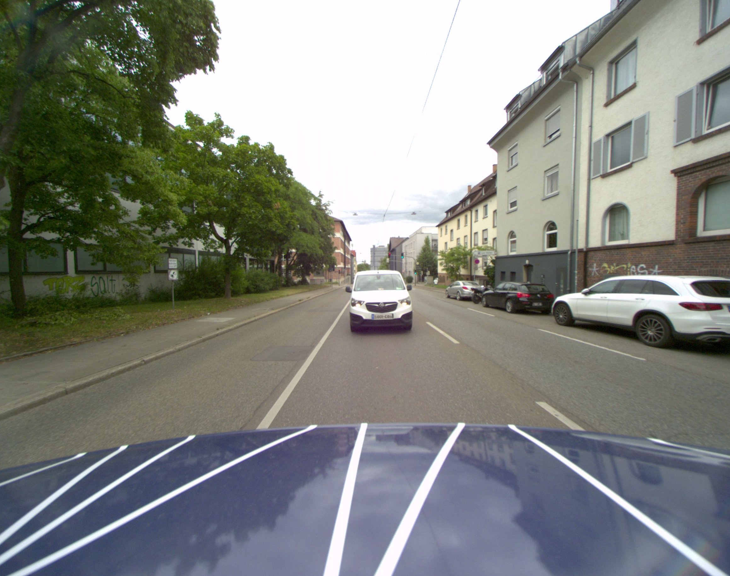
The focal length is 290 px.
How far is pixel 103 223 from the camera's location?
8.16 metres

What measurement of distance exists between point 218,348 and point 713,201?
15227mm

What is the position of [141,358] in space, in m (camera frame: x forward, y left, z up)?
(5.98, 4.64, -1.45)

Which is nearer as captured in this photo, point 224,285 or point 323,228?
point 224,285

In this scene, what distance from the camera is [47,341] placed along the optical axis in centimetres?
658

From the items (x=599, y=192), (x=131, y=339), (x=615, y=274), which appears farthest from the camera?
(x=599, y=192)

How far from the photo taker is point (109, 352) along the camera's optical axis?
20.8ft

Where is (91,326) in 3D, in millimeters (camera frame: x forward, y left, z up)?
(8280, 7874, -1088)

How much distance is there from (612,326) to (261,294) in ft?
70.5

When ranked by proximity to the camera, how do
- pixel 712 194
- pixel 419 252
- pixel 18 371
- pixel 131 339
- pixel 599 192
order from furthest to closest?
pixel 419 252, pixel 599 192, pixel 712 194, pixel 131 339, pixel 18 371

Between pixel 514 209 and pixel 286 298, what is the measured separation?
58.5ft

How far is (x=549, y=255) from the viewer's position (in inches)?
649

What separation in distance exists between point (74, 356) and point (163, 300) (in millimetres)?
11754

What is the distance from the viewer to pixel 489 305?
48.5 ft

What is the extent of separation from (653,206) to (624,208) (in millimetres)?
1486

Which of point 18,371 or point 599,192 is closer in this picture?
point 18,371

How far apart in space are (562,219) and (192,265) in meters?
20.8

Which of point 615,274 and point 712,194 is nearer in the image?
point 712,194

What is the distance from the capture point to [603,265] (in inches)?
502

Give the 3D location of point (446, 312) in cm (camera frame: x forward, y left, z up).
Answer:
(1364, -381, -112)

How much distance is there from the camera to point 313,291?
106ft

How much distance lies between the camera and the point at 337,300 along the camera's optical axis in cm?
2077

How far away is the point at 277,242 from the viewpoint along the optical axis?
14927 millimetres
